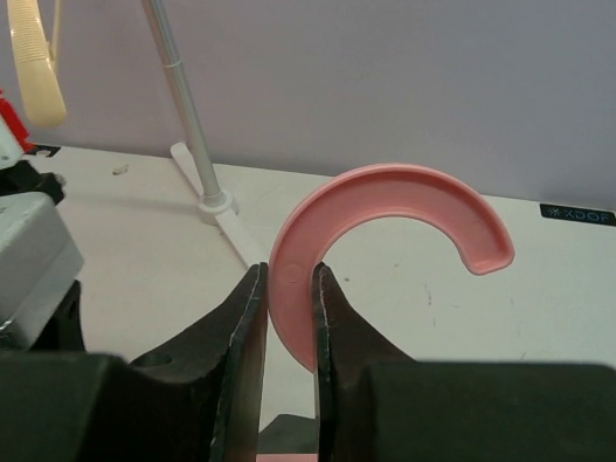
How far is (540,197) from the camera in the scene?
2.384ft

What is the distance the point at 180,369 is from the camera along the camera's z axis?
7.0 cm

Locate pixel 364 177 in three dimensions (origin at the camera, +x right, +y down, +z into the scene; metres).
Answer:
(0.017, -0.016, 0.139)

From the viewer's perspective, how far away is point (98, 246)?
69.1 centimetres

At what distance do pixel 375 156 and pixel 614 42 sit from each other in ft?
1.140

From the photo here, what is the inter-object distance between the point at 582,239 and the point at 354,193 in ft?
2.136

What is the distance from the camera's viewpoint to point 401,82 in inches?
25.56

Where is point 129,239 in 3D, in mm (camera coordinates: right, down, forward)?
(-273, 12, 698)

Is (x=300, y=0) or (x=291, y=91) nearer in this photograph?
(x=300, y=0)

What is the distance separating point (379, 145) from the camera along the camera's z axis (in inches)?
28.77

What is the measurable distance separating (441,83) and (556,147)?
199 millimetres

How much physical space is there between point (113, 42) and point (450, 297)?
2.076ft

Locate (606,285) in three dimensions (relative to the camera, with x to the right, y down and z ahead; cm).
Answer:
(39.7, 7.3, 60.2)

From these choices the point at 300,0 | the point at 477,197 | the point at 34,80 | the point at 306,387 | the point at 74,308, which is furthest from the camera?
the point at 300,0

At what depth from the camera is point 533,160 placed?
0.686 meters

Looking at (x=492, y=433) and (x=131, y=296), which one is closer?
(x=492, y=433)

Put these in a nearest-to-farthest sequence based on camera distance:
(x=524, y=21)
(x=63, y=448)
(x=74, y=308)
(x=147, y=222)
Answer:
(x=63, y=448) < (x=74, y=308) < (x=524, y=21) < (x=147, y=222)

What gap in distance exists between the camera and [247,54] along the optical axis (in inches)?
26.46

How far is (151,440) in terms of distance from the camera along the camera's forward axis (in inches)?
1.77

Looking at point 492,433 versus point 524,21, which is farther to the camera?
point 524,21

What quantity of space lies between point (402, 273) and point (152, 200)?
0.424m

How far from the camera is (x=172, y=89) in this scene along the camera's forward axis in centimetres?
56.7

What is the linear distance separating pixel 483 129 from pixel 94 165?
67.4 centimetres
